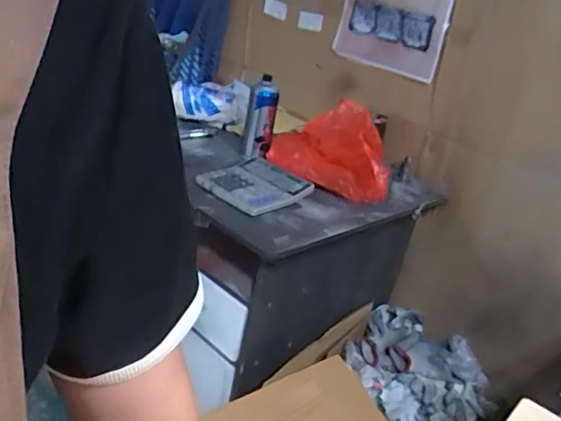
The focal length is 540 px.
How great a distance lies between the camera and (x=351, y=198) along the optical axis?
1.16 metres

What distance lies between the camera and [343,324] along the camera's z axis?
4.116 feet

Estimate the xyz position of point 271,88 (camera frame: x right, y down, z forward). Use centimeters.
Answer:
(-2.0, -28.5, 125.1)

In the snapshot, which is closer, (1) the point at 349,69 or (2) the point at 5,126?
(2) the point at 5,126

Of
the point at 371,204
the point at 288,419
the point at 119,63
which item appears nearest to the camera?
the point at 119,63

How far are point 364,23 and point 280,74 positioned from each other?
0.33 metres

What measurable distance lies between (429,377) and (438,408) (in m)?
0.08

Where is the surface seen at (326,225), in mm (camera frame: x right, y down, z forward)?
(85, 28, 997)

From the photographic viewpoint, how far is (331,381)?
1106 millimetres

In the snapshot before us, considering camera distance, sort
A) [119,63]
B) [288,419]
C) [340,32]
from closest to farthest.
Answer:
[119,63] → [288,419] → [340,32]

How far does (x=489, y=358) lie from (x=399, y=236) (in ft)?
1.19

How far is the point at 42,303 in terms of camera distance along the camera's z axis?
0.20 m

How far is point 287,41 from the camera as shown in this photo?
1.65 metres

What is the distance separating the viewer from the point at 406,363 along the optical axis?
1.26 meters

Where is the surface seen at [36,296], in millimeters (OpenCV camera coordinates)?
(-88, 31, 193)

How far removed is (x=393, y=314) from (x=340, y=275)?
403 mm

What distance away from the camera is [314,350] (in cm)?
119.8

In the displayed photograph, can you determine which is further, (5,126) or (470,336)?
(470,336)

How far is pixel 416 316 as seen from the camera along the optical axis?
1.47 metres

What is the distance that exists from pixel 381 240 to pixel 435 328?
37.0 cm

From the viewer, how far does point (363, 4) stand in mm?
1461

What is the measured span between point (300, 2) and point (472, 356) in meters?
1.10

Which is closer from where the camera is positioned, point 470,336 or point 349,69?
point 470,336
